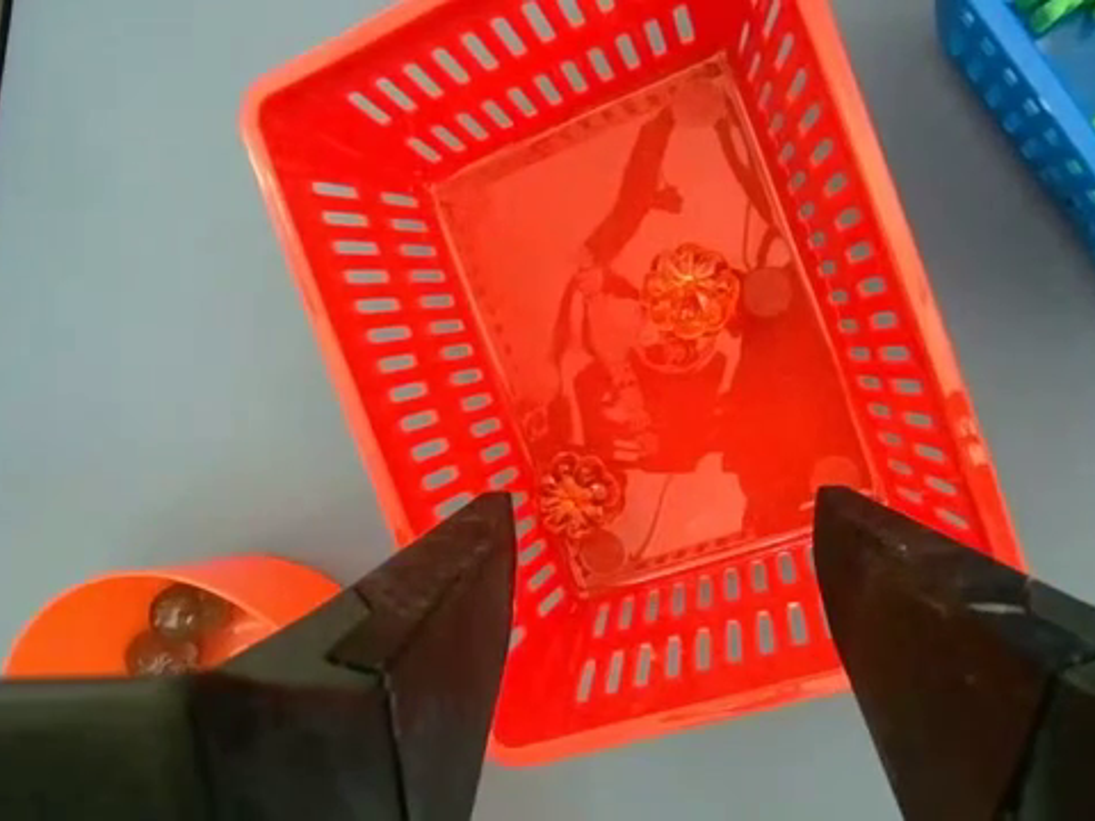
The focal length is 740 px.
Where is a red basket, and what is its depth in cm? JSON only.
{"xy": [455, 135], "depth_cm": 18.6}
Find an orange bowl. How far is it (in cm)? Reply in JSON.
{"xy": [71, 646], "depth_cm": 21.0}
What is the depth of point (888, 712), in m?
0.085
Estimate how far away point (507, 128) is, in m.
0.189
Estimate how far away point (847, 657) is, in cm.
9.6
